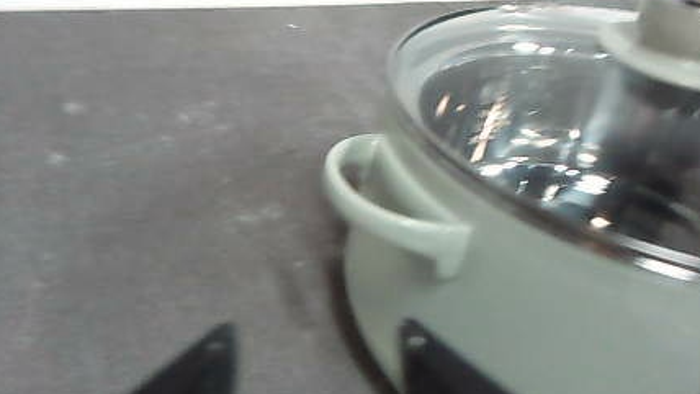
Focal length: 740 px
the pot seen at (587, 195) distance along gripper axis:
29.0 centimetres
sideways offset of the pot seen at (587, 195) from fingertips:
Right 15.7 centimetres
